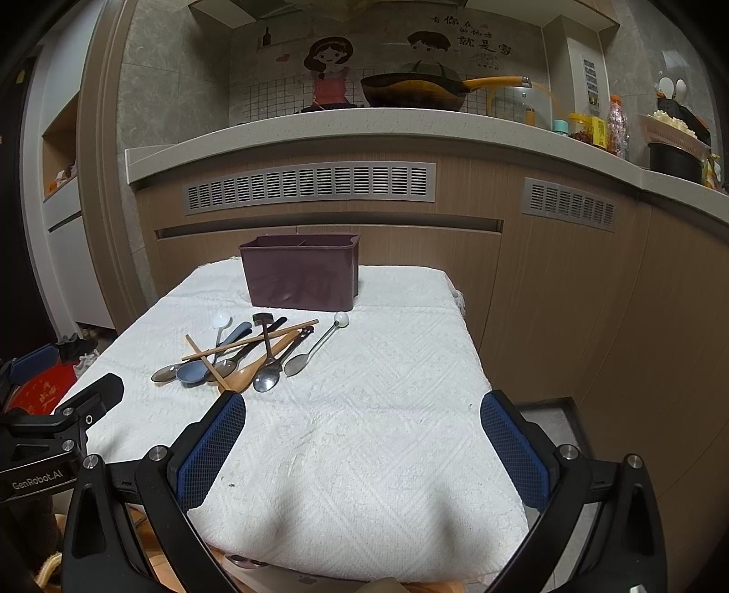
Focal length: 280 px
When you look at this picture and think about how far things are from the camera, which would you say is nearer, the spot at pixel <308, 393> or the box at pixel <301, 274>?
the spot at pixel <308, 393>
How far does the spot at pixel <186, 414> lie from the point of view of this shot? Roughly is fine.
244mm
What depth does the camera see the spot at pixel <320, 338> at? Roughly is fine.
372mm
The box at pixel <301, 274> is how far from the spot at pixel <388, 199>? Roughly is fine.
245mm
